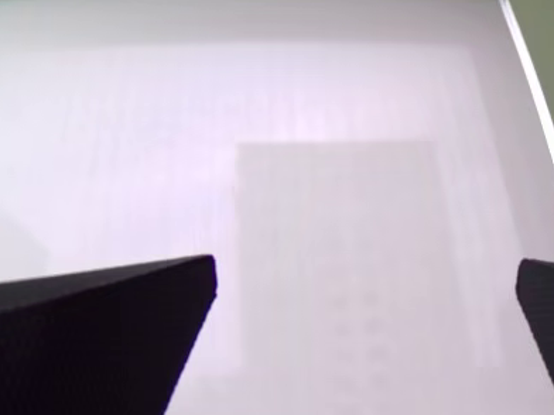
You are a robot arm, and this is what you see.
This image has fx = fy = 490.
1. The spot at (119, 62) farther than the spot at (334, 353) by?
That's about 0.17 m.
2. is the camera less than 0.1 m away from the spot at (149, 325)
Yes
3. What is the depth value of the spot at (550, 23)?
0.93 m.
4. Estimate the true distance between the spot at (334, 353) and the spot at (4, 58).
0.84 m
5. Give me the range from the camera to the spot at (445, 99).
I'd say 0.84 m.
